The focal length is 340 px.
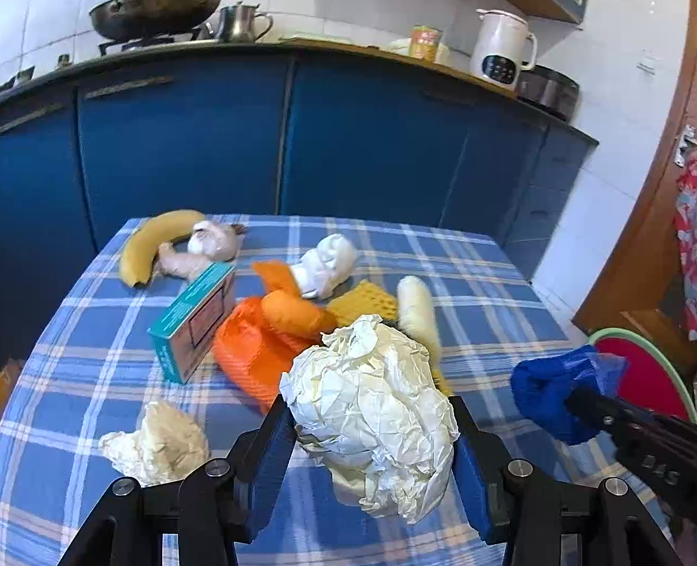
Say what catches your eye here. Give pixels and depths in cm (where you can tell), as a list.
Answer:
- big crumpled white paper ball (375, 395): 8.6 cm
- orange net bag (266, 346)
- teal box (195, 319): 21.6 cm
- banana (154, 242): 32.3 cm
- smaller paper wad (154, 444): 13.2 cm

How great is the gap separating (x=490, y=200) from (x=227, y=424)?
100.2 cm

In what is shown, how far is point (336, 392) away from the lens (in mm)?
88

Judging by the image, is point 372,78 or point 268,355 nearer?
point 268,355

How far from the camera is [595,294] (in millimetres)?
1152

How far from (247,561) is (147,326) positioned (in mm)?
207

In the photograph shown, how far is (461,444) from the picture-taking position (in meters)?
0.08

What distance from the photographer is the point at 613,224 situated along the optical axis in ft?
3.44

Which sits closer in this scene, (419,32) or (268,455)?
(268,455)

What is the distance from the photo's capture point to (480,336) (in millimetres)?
302

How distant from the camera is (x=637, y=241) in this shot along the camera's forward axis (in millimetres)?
942

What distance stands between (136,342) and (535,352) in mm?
370

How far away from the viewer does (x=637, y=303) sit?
976mm

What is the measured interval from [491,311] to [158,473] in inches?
13.04

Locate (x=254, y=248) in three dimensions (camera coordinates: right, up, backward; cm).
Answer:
(-10.7, 4.0, -37.0)

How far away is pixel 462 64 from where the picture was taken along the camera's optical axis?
1155 mm

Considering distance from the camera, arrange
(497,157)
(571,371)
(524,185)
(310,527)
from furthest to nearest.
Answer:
(524,185) → (497,157) → (571,371) → (310,527)

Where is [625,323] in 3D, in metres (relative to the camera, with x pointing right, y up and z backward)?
(1.147, -0.139, -1.036)
